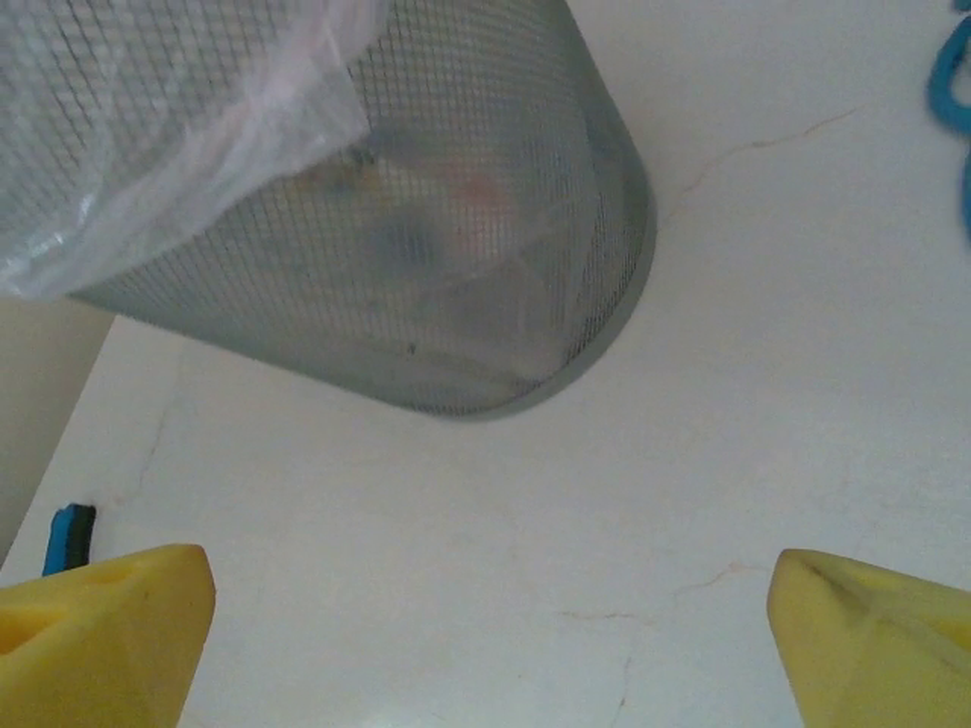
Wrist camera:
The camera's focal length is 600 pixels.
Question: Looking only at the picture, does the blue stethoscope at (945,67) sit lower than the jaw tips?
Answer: no

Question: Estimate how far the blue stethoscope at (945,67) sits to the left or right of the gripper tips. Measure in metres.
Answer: 0.202 metres to the right

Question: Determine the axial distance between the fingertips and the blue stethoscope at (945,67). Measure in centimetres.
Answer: 22.7 centimetres

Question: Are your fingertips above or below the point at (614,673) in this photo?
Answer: above

